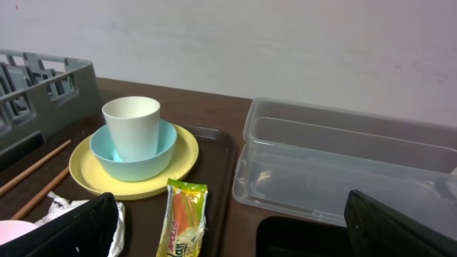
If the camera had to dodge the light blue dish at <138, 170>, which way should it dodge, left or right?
right
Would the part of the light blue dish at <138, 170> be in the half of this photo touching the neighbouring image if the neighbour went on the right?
no
